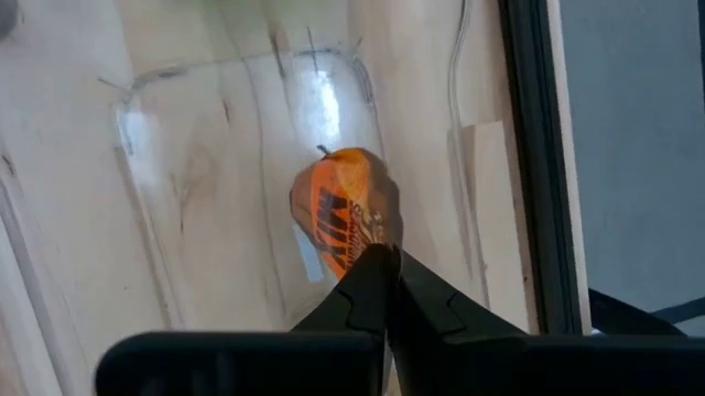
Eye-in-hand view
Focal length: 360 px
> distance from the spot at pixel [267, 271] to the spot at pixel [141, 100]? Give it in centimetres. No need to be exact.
12
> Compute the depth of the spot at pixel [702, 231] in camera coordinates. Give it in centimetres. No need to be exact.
146
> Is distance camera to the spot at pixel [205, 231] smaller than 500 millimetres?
yes
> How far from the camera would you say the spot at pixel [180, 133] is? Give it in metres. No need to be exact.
0.20
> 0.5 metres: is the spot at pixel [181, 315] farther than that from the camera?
no
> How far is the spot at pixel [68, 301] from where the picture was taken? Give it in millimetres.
201
